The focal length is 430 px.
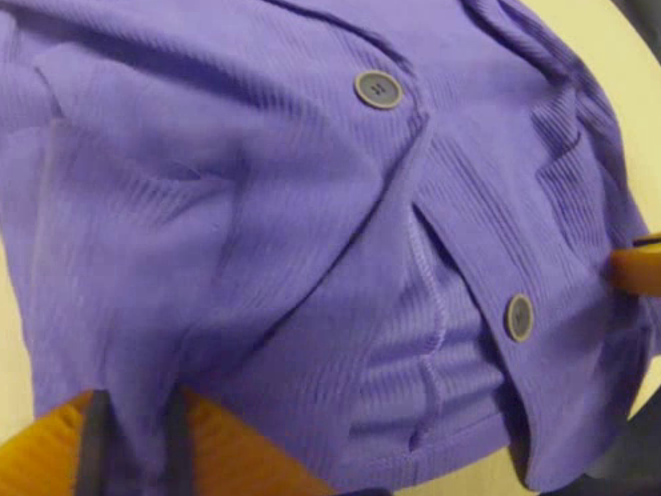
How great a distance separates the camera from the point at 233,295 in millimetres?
138

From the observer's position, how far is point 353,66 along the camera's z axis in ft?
0.64

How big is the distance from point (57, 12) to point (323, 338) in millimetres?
184

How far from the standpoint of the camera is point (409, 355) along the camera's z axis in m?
0.16

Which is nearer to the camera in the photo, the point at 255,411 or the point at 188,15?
the point at 255,411

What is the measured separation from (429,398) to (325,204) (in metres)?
0.10

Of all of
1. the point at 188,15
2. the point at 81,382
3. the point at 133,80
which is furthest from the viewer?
the point at 188,15

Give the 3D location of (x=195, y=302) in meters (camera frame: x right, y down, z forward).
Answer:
(-0.043, 0.020, 0.132)

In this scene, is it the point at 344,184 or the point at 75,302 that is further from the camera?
the point at 344,184

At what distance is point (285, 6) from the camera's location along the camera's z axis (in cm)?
19.5

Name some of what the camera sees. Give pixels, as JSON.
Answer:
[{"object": "purple cardigan", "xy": [216, 174]}]

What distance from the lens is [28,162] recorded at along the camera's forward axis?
0.401ft

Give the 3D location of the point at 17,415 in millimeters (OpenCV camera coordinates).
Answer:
(-106, 75, 114)

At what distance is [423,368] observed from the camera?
0.16 m

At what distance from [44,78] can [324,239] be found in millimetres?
132

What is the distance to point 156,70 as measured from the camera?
0.480 feet

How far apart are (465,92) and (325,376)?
6.95 inches

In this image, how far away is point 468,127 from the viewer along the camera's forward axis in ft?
0.68
